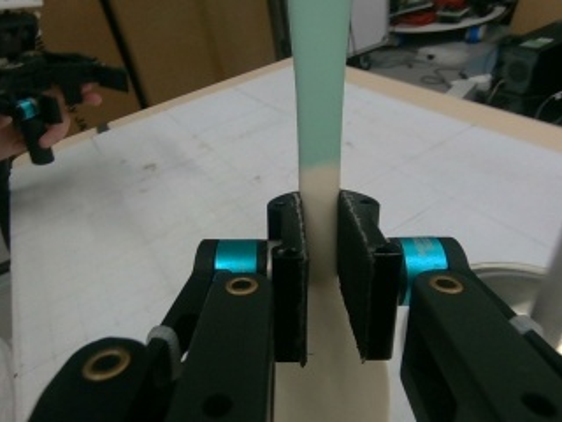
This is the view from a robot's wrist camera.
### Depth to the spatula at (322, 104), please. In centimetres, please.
That's 8.9 centimetres.

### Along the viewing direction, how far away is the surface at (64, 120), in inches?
I'd say 15.9 inches.

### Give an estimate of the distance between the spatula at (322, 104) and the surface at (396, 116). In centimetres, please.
My estimate is 44.5 centimetres.

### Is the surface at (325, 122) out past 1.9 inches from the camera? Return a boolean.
True

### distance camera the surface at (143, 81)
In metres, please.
Somewhere near 1.822 metres.

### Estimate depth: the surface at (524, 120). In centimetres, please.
Somewhere near 43.9 centimetres.

